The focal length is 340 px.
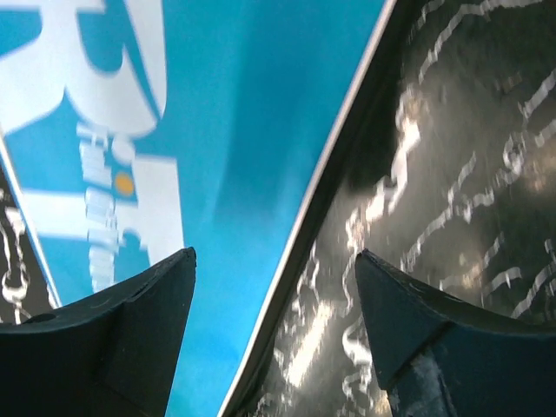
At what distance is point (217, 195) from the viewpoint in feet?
0.54

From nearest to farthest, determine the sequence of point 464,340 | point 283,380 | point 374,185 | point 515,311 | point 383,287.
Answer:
1. point 464,340
2. point 383,287
3. point 374,185
4. point 515,311
5. point 283,380

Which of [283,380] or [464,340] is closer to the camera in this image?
[464,340]

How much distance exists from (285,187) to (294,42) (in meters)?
0.06

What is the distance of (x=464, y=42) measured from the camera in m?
0.14

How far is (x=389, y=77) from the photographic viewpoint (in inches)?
5.81

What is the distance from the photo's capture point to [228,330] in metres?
0.21

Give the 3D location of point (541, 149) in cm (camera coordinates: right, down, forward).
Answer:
(11.8, -2.8, 15.1)

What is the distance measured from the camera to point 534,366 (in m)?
0.05

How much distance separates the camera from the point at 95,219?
0.19 m

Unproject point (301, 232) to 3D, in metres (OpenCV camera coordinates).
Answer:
(0.012, 0.011, 0.182)

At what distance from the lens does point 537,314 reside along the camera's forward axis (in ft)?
0.63

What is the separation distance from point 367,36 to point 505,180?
0.10 meters

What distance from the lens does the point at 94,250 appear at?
20.0 centimetres

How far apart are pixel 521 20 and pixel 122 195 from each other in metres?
0.19

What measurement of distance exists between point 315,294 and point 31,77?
0.620ft

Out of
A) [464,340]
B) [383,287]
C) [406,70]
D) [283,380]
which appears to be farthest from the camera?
[283,380]

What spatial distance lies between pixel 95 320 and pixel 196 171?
0.330ft

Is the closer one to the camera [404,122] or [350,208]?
[404,122]

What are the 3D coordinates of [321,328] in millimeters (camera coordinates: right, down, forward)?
(28, 78, 224)

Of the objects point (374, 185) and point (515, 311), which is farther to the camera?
point (515, 311)

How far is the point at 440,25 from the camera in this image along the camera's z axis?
5.34 inches
